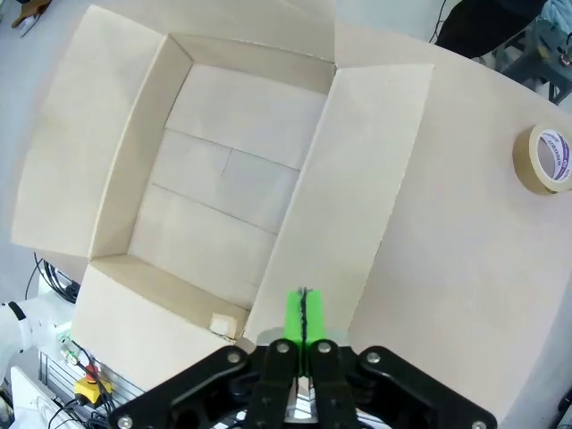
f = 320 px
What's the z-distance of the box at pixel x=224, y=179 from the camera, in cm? 47.1 centimeters
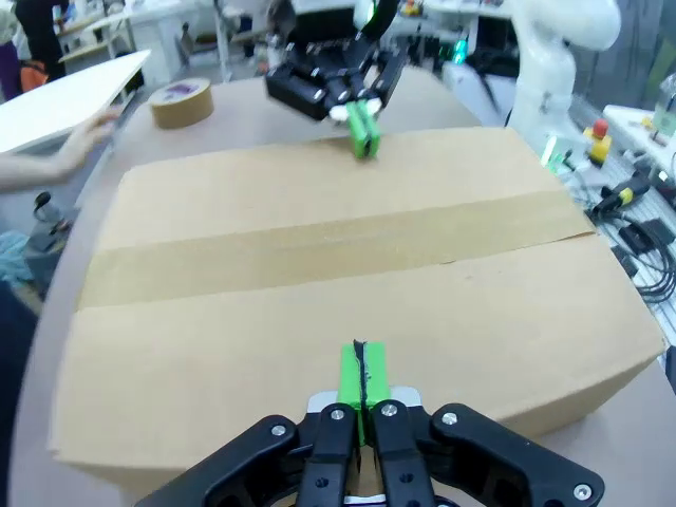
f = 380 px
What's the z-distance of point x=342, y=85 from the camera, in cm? 28.2 centimeters
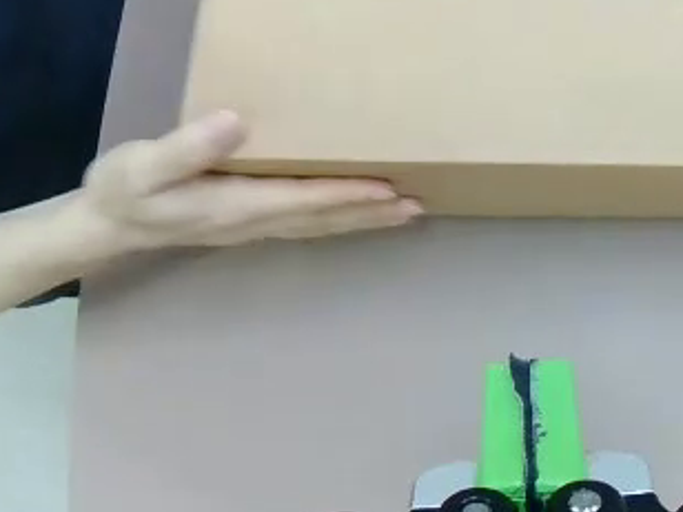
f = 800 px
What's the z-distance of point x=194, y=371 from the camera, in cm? 47.9 centimeters
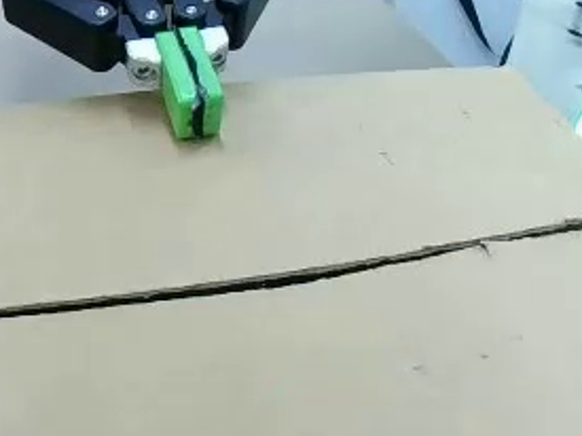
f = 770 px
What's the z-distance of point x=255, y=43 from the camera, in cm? 60.3 centimeters
